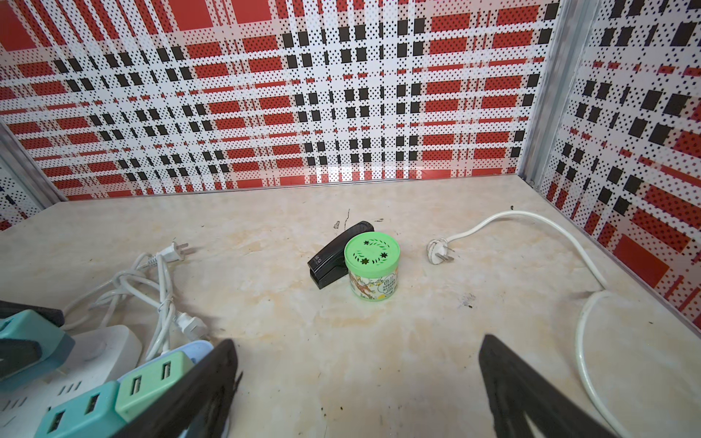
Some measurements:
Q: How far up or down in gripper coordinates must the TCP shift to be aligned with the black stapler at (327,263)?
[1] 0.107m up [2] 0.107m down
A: 2
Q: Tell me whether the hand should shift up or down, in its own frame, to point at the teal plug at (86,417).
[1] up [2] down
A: 2
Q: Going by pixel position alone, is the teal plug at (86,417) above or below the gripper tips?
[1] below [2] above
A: 1
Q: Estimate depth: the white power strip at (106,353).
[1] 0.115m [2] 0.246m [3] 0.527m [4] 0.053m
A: 2
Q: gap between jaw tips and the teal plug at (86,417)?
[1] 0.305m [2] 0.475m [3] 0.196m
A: 3
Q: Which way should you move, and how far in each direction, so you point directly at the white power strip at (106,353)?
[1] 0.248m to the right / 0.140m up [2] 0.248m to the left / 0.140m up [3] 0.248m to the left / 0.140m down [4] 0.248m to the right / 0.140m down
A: 3
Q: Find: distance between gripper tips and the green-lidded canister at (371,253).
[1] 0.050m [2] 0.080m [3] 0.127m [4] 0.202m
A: 4
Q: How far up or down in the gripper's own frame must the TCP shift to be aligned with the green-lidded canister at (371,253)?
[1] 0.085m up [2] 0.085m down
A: 2
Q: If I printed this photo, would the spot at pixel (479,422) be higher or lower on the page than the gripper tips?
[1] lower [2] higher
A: 1
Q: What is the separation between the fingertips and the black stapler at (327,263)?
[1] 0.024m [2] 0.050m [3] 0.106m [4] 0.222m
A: 4
